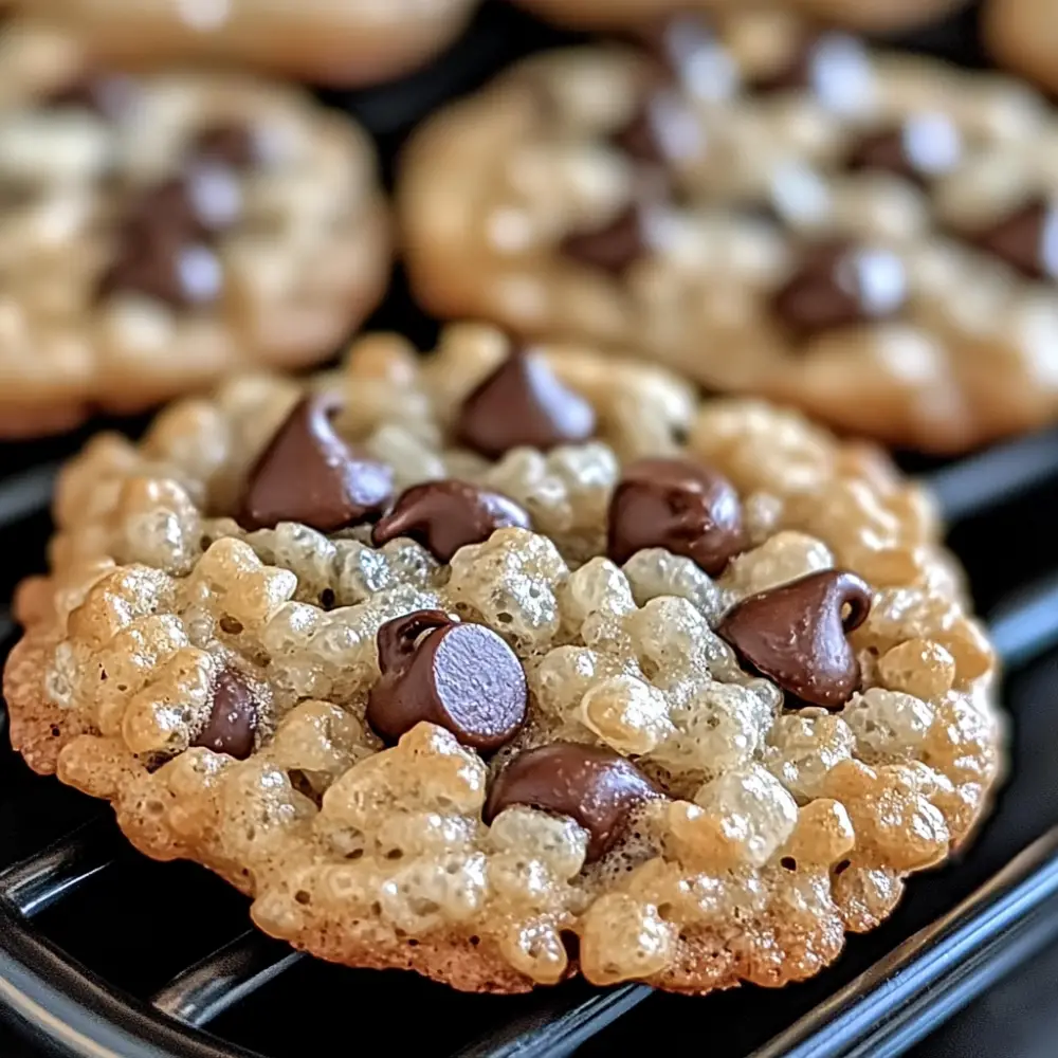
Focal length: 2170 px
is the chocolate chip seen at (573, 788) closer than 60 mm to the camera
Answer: No
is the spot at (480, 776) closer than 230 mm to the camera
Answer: Yes
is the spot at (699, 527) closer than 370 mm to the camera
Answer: Yes
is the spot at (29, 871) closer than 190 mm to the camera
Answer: Yes
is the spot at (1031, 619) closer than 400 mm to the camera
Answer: Yes
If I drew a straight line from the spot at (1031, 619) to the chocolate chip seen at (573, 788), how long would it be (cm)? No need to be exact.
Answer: About 5 cm
